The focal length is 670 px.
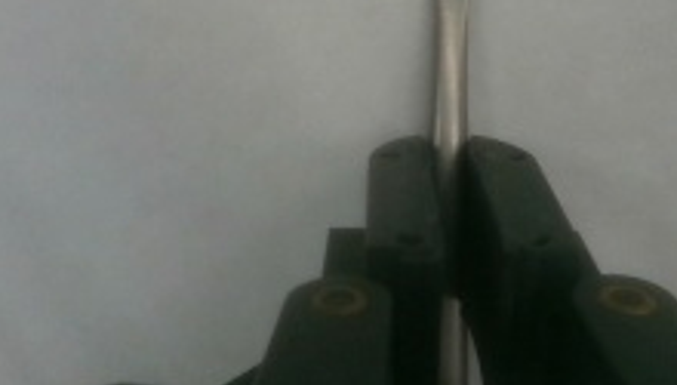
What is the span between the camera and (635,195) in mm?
107

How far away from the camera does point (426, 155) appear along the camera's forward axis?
90 mm

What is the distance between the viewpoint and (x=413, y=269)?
0.071m

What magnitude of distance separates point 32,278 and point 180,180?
30 mm

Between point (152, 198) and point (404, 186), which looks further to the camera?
point (152, 198)

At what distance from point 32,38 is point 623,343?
9.9 centimetres

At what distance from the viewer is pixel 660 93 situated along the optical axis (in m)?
0.104

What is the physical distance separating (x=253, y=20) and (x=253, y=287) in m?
0.044

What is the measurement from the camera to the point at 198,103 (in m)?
0.110

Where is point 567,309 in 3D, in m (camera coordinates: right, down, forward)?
(0.024, 0.012, 0.069)

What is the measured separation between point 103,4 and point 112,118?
18 millimetres

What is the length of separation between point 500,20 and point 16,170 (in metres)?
0.083

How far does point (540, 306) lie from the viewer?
7.0cm

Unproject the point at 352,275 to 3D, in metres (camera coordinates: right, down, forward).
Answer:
(0.002, 0.009, 0.076)

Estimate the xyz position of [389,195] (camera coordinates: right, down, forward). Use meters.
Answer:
(0.006, 0.000, 0.081)

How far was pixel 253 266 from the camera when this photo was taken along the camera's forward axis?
11.3 centimetres

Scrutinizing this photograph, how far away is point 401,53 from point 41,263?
6.9 centimetres

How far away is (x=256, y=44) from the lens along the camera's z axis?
0.108m

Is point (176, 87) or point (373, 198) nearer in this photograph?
point (373, 198)

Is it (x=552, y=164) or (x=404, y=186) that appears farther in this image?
(x=552, y=164)

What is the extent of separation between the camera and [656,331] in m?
0.063
